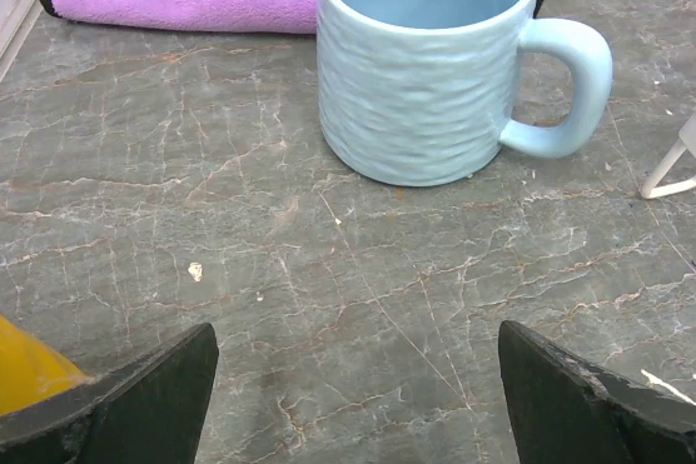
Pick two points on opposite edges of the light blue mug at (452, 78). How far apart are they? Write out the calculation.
Real size ≈ 12.4 cm
Opposite edges: (319, 78), (611, 78)
Apparent size = 611 − 319 = 292 px
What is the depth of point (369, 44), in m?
0.185
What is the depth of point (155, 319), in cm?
21.6
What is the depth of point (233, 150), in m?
0.263
